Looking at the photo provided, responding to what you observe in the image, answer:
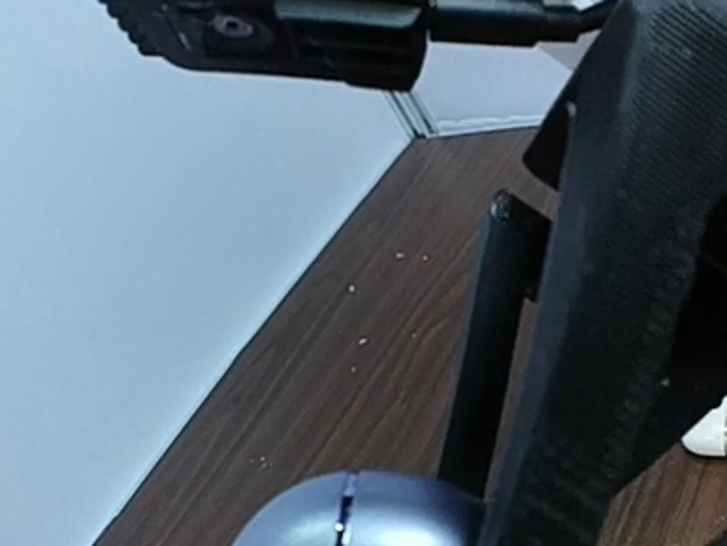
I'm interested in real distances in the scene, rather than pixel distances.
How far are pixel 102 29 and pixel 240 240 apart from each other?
0.904 ft

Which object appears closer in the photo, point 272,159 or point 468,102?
point 272,159

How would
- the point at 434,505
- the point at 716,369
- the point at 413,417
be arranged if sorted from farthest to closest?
the point at 413,417
the point at 716,369
the point at 434,505

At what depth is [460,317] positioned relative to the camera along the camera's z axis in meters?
0.521

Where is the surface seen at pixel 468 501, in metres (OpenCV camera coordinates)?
(0.014, 0.031, 0.080)

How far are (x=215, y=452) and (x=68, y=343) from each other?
0.588 feet

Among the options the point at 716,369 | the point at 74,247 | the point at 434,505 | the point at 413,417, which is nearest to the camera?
the point at 434,505

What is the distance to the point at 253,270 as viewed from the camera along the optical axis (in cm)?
70.8

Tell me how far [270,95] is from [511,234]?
0.643 metres

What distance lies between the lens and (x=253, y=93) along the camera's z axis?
27.77 inches

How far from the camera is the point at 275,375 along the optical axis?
1.963 feet

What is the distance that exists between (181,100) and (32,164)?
17.6 cm

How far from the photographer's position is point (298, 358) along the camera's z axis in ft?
1.959

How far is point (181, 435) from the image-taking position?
60.7 cm

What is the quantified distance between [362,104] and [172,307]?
36.6 cm

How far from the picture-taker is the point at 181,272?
2.128ft

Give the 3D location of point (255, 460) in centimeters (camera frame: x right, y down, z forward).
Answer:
(-9.3, 16.0, 52.1)

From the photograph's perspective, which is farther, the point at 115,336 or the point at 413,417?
the point at 115,336

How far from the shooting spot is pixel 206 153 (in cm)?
66.7

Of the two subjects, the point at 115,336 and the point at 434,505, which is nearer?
the point at 434,505

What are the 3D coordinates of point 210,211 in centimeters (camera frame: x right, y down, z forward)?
(-16.5, -6.7, 67.1)

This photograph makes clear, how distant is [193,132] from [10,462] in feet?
1.267

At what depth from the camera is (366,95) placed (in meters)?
0.821
